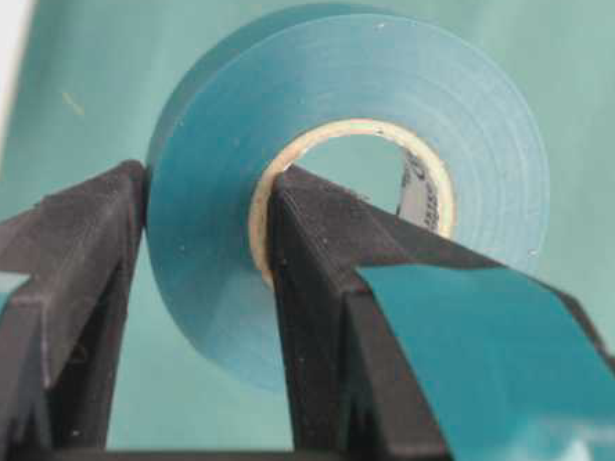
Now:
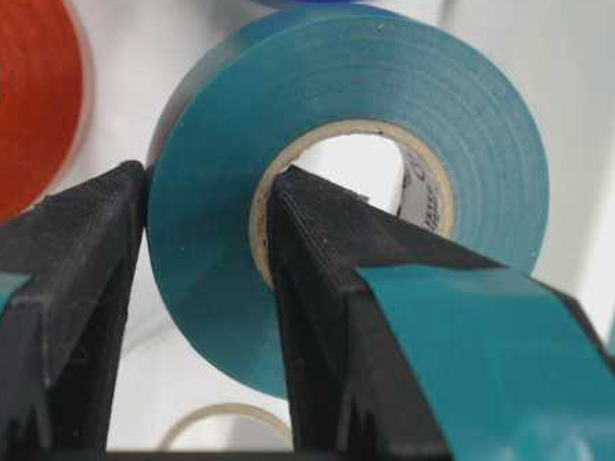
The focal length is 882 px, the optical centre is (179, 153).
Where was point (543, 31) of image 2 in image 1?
out of view
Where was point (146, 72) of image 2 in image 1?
out of view
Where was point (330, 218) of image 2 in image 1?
on the gripper
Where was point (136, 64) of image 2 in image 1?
out of view
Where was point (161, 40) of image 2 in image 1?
out of view
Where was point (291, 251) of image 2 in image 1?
on the gripper
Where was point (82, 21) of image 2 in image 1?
out of view
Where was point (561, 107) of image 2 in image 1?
out of view
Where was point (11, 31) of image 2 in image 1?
out of view
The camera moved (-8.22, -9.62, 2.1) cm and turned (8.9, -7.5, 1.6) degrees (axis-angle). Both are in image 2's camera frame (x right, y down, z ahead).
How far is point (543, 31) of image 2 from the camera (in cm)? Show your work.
Same point in image 1: out of view, so can't triangulate
Depth by eye ≈ 21.2 cm
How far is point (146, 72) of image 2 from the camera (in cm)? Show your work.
Same point in image 1: out of view, so can't triangulate
Depth by eye ≈ 21.1 cm
